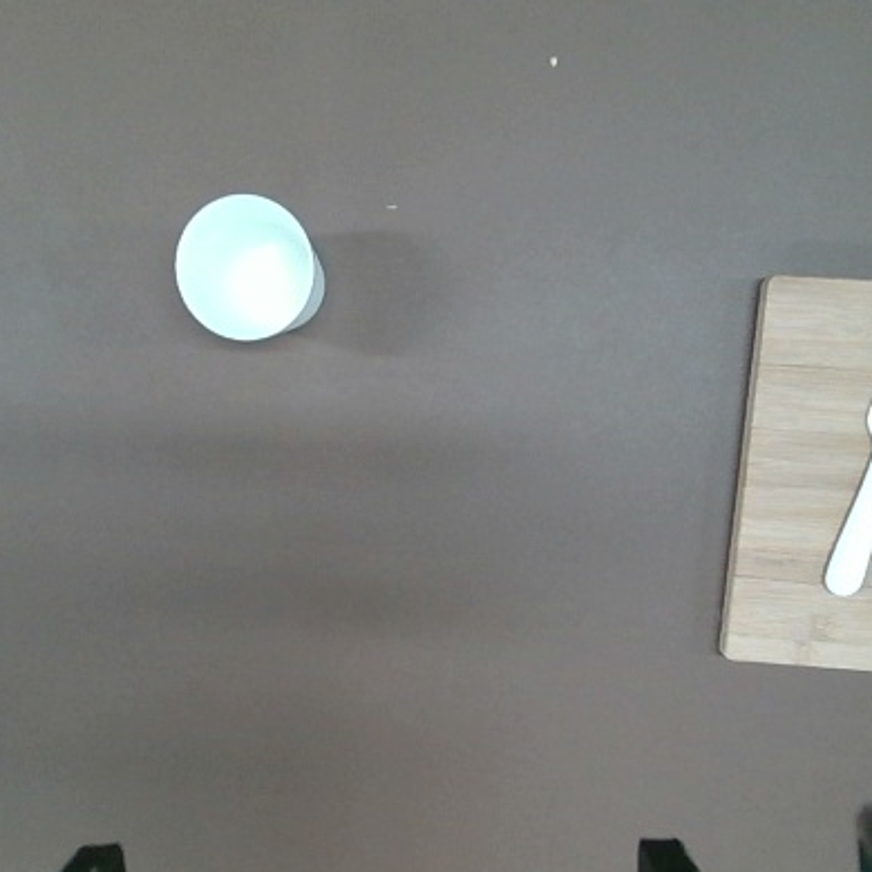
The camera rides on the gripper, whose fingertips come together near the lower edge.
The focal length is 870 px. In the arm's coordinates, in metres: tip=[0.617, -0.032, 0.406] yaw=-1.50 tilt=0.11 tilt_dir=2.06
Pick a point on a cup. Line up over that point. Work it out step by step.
Cup: at (247, 264)
Spot straight below the gripper: (477, 530)
Gap right in the image: about -0.127 m
Gap up in the image: about 0.161 m
Image right, in the arm's axes = (cos(yaw), sin(yaw)) = (cos(-1.50), sin(-1.50)) = (0.071, -0.997)
Image up, in the arm's axes = (-sin(yaw), cos(yaw)) = (0.997, 0.071)
Move = gap right * image right + gap up * image up = -0.127 * (0.071, -0.997) + 0.161 * (0.997, 0.071) = (0.151, 0.138) m
Target = tip + move = (0.617, -0.032) + (0.151, 0.138) = (0.768, 0.106) m
Distance to move = sqrt(0.151^2 + 0.138^2) = 0.205 m
Already lined up (within 0.02 m)? 0.205 >= 0.02, so no
